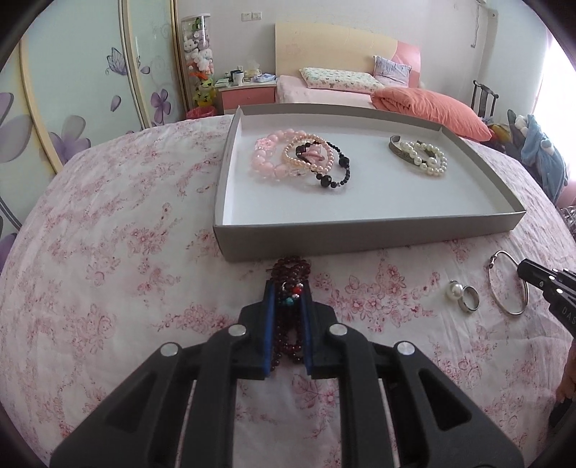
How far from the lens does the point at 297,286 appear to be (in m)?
0.112

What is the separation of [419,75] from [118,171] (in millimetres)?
2774

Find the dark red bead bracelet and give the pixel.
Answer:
(289, 284)

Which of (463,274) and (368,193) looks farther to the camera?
(368,193)

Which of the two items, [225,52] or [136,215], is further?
[225,52]

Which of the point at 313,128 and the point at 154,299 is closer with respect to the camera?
the point at 154,299

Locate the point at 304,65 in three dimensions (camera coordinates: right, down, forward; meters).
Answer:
(0.158, -1.518, 1.555)

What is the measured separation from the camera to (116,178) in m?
0.208

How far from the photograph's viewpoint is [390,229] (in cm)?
12.7

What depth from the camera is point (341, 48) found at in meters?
1.422

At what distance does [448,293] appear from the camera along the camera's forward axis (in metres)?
0.123

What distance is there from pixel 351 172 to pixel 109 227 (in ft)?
0.787

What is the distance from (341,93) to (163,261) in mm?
1655

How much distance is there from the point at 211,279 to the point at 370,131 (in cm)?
27.3

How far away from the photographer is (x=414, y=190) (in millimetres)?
194

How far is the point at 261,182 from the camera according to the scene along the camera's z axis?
0.624 feet

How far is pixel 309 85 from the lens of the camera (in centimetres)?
138.2

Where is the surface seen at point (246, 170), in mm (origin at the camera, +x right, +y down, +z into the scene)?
(-39, -62, 202)
